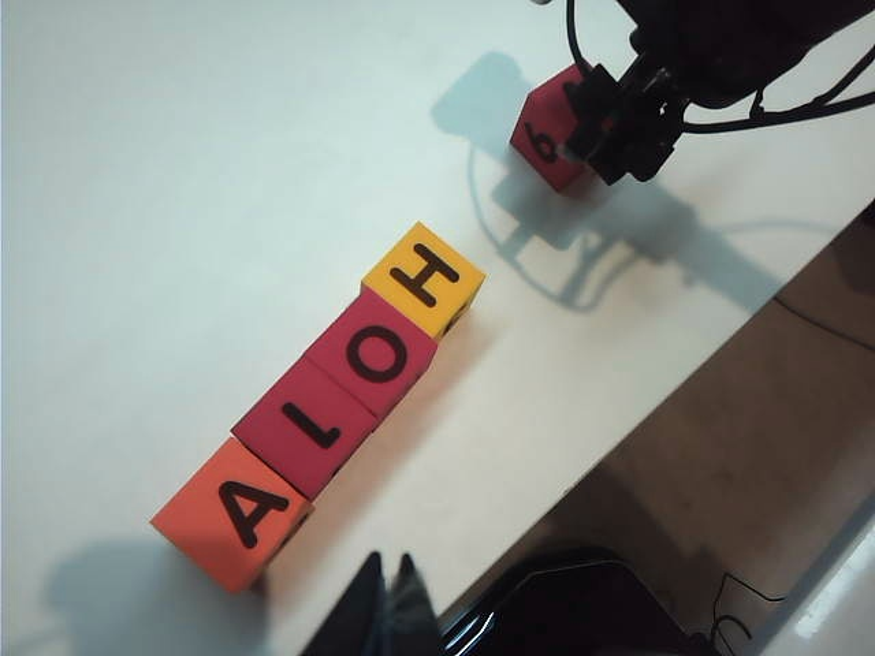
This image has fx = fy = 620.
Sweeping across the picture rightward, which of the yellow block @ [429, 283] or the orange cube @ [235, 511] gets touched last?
the yellow block
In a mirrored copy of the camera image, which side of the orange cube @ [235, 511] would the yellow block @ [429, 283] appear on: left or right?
left
